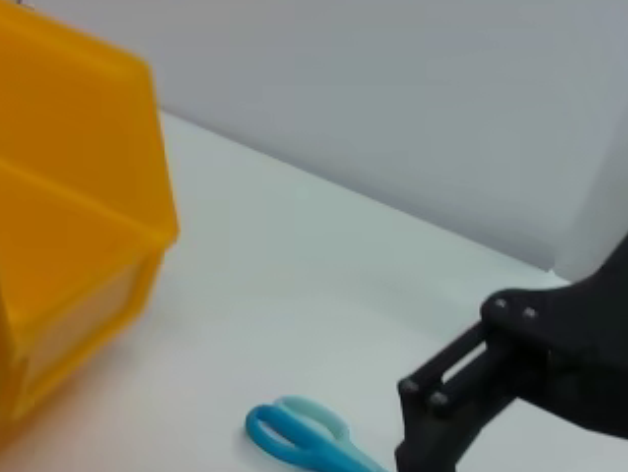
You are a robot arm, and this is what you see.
Question: Does the point at (x=185, y=245) or the point at (x=358, y=216) sit farther from the camera?
Answer: The point at (x=358, y=216) lies farther out.

Question: Does the point at (x=354, y=424) or the point at (x=374, y=247) sit farther from the camera?
Answer: The point at (x=374, y=247) lies farther out.

Question: Estimate depth: the point at (x=88, y=43). I need it in cm.
Answer: The depth is 48.2 centimeters.

Question: The point at (x=240, y=450) — depth, in cm?
Answer: 48.3 centimeters or so.

Question: Let me check the distance from the point at (x=354, y=424) to the point at (x=159, y=416). I need it in cm.
Answer: I get 9.4 centimeters.

Question: Now find how far the point at (x=374, y=247) is from the point at (x=358, y=216). I need it in cm.
Answer: It's about 4.5 centimeters.

Question: how far away is the point at (x=159, y=416) from the camera in this shot
I need it in cm.
Answer: It's roughly 48.6 centimeters from the lens.

